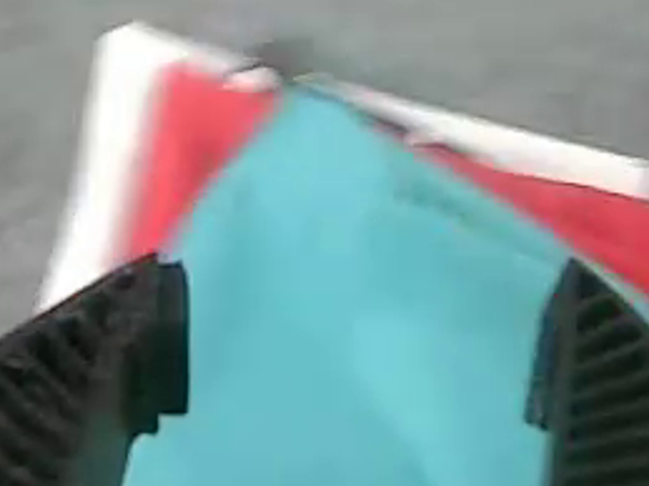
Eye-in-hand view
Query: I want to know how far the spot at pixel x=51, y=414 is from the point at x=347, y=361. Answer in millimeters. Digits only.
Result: 165
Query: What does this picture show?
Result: Two black ridged gripper fingers are over a teal piece of fabric, with red and white material showing beneath it.
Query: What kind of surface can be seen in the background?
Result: A plain grey surface
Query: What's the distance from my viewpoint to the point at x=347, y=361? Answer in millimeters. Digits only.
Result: 266
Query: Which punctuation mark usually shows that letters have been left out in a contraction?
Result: An apostrophe
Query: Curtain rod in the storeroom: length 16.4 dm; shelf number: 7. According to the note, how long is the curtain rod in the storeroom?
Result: 16.4 dm
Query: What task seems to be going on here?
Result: The gripper seems to be handling or stacking cloth.
